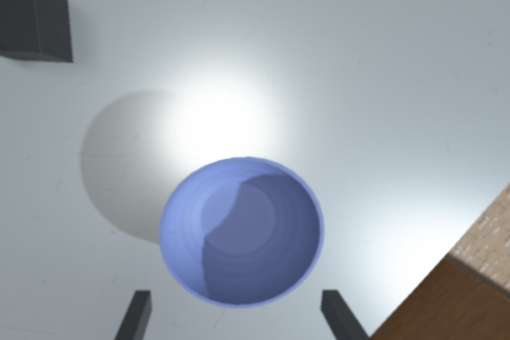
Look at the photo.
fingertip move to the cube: 4.7 inches left, then 5.2 inches up, then 2.5 inches forward
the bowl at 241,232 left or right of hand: right
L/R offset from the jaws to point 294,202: 2.0 inches right
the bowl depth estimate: 9.1 inches
